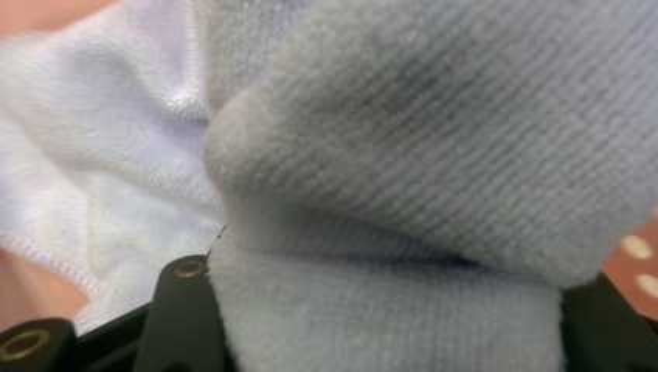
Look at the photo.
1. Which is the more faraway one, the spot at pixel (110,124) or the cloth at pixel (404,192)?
the spot at pixel (110,124)
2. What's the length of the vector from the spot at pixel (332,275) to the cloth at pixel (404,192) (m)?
approx. 0.019 m
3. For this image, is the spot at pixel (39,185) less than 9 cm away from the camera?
no
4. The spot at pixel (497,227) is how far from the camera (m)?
approx. 0.052 m
